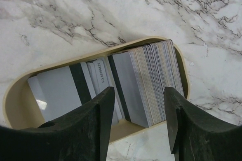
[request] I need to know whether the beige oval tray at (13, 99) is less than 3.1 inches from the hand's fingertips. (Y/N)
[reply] N
